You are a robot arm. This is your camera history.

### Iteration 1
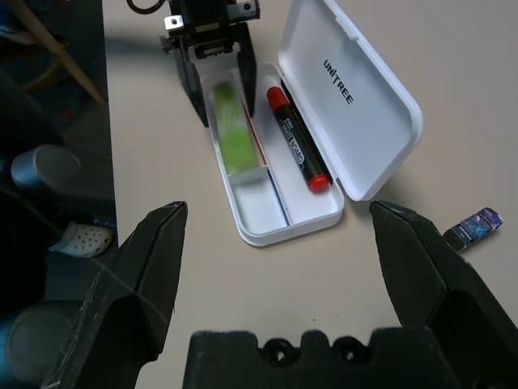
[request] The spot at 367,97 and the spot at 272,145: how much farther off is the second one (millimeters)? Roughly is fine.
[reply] 65 mm

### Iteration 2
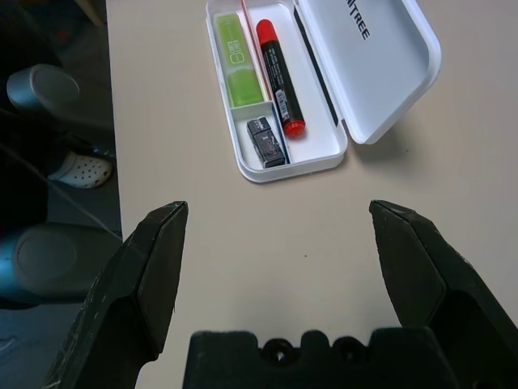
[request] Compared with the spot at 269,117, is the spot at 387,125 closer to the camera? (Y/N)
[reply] Y
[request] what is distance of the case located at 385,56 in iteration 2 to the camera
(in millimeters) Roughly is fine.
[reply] 211 mm
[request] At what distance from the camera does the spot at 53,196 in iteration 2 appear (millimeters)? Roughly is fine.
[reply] 1057 mm
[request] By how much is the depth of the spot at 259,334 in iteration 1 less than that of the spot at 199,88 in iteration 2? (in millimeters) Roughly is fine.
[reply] 73 mm
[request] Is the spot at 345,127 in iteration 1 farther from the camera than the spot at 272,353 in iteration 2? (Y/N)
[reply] Y
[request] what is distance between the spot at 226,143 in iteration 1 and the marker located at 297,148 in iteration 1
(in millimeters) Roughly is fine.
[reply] 60 mm
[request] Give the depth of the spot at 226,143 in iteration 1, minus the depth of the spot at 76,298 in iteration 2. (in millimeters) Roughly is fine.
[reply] -82 mm
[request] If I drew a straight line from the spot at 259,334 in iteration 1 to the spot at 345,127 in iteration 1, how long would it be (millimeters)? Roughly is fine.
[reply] 166 mm
